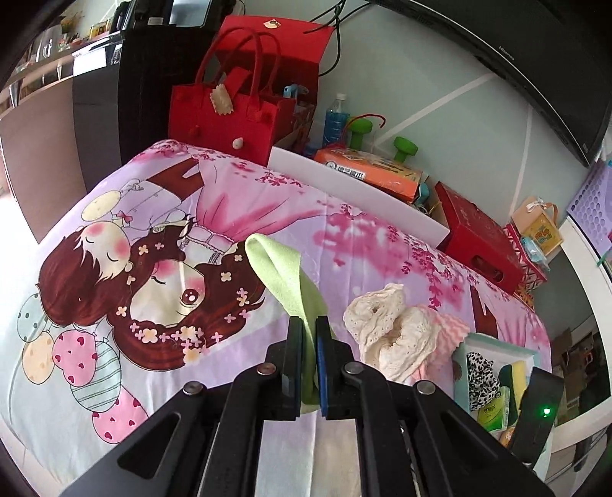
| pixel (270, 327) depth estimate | 9in |
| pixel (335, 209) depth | 16in |
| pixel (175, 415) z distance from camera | 2in |
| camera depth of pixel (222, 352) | 8in |
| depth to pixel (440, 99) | 19in |
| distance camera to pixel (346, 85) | 21in |
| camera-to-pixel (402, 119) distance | 22in |
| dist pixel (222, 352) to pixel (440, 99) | 31in |
